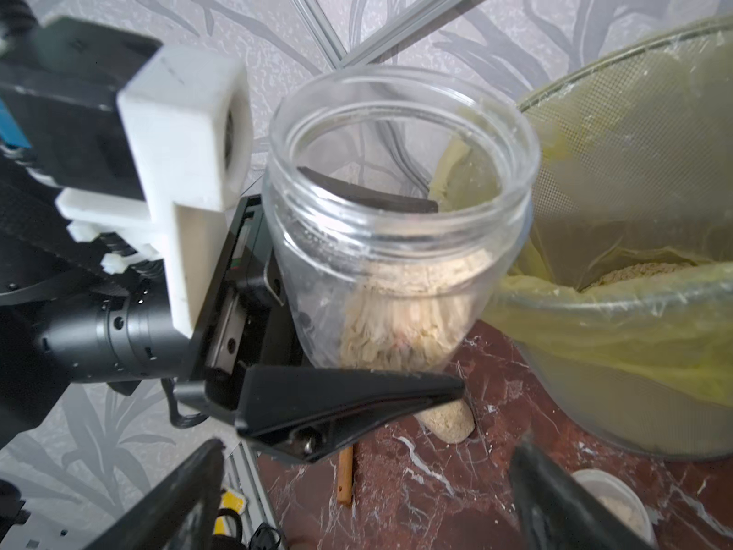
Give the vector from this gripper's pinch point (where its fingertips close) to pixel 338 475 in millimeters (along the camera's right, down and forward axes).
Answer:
(-45, 246, 396)

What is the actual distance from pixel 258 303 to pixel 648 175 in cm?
40.4

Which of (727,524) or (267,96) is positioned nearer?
(727,524)

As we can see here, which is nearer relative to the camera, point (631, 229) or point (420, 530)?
point (631, 229)

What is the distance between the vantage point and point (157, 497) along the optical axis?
2.67 inches

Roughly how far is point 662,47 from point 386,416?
355 millimetres

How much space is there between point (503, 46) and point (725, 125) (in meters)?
0.31

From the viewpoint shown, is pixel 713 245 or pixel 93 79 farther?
pixel 713 245

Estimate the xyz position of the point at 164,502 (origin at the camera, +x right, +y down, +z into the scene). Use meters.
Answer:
(-0.044, 0.046, 0.066)

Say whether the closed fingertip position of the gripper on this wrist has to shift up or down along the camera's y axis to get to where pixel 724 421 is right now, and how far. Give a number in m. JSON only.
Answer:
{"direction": "down", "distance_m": 0.055}

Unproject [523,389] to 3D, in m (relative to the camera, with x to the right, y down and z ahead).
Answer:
(0.217, 0.148, 0.428)

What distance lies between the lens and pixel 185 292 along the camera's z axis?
0.10 meters

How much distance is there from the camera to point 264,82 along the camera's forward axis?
623mm

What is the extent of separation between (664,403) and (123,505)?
0.89 meters

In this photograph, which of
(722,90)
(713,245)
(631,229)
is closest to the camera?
(722,90)

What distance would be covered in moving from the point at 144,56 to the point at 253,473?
734mm

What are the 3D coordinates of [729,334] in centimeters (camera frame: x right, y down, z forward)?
(18.1, 2.8, 15.5)

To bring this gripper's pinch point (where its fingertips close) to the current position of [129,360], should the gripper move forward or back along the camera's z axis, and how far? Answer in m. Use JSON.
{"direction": "forward", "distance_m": 0.053}

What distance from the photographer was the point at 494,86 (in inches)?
20.67

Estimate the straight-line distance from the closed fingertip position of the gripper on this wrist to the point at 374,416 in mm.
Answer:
20

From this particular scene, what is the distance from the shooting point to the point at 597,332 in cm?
16.1

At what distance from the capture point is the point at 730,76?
23.1 cm

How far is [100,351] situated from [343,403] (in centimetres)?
13.1

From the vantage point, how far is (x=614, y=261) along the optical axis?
16.00 inches

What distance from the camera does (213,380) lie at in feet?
0.36

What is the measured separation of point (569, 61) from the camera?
0.43 meters

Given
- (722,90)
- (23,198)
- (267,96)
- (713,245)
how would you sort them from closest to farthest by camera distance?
1. (23,198)
2. (722,90)
3. (713,245)
4. (267,96)
